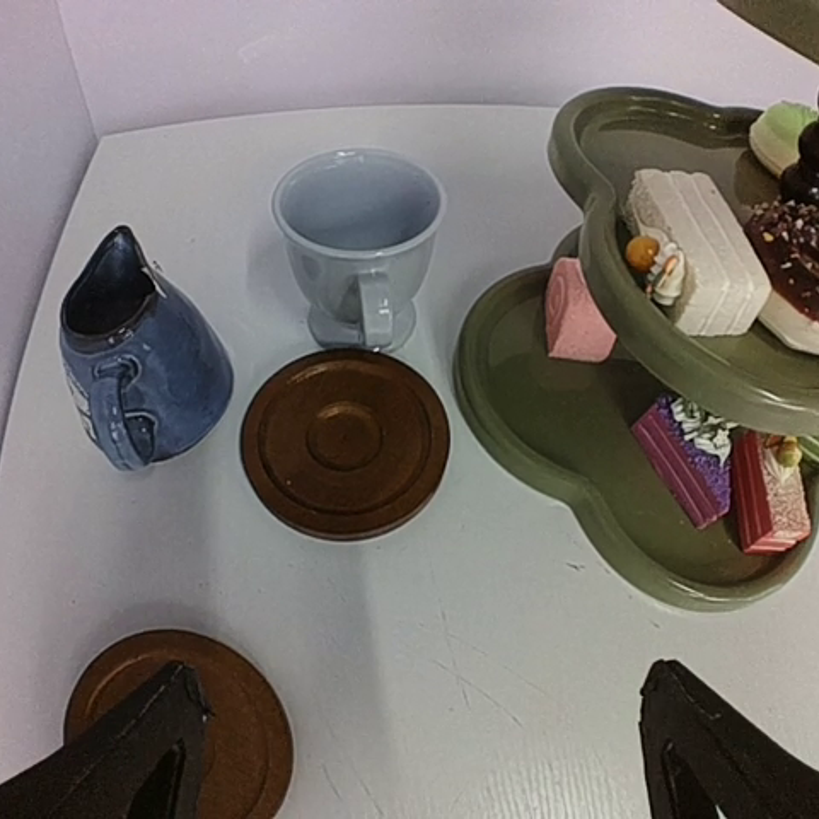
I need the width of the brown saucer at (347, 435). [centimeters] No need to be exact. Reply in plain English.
A gripper closing on the brown saucer at (347, 435) needs an opening of about 11 centimetres.
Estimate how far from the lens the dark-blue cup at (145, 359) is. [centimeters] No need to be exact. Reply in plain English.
The distance between the lens and the dark-blue cup at (145, 359) is 25 centimetres.
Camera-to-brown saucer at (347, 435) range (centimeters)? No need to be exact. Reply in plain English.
The photo places the brown saucer at (347, 435) at a depth of 30 centimetres.
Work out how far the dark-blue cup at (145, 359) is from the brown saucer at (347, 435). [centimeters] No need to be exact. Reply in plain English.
Between the dark-blue cup at (145, 359) and the brown saucer at (347, 435), the distance is 11 centimetres.
